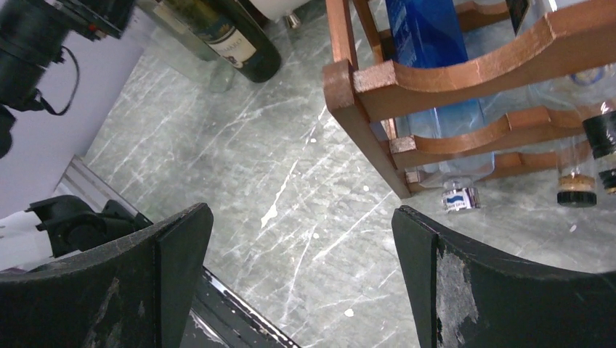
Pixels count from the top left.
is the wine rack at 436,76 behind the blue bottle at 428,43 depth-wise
No.
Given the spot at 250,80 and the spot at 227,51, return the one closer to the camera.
spot at 227,51
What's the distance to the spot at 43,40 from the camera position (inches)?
13.4
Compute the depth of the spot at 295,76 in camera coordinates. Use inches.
20.6
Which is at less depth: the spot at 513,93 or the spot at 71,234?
spot at 513,93
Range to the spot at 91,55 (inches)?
25.7
